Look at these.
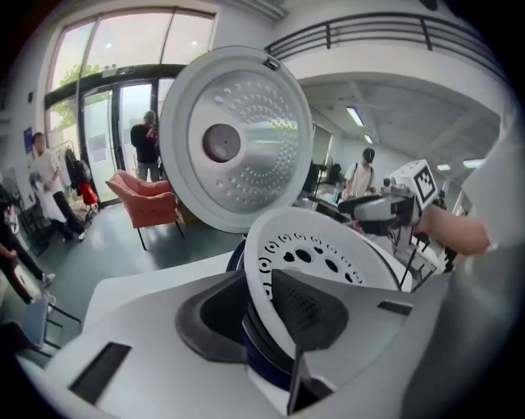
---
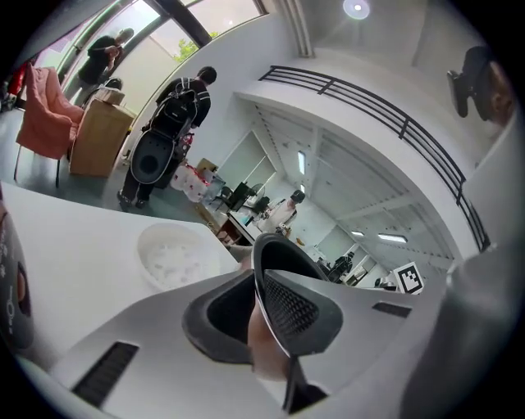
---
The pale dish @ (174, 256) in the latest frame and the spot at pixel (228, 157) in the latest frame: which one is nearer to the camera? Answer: the pale dish @ (174, 256) in the latest frame
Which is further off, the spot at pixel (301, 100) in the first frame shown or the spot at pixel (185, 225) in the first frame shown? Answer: the spot at pixel (185, 225) in the first frame shown
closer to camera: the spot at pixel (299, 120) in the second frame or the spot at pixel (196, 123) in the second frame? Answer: the spot at pixel (196, 123) in the second frame
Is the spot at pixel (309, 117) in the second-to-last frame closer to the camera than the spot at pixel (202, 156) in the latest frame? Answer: yes
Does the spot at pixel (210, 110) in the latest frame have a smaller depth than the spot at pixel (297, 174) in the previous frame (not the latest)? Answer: no
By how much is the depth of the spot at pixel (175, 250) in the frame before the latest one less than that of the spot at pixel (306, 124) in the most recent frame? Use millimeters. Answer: 896 mm
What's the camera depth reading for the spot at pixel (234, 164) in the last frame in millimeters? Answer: 3897 mm
